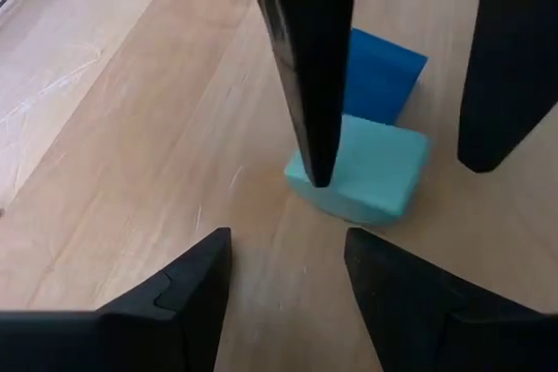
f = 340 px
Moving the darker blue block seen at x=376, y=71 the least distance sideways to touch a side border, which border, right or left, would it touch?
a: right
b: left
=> a
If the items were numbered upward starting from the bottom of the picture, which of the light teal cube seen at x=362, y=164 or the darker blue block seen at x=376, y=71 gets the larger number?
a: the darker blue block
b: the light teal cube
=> a
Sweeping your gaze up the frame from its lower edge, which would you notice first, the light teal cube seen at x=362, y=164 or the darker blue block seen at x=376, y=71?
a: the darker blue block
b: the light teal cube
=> b
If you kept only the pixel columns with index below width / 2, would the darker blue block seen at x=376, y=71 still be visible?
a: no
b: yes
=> a
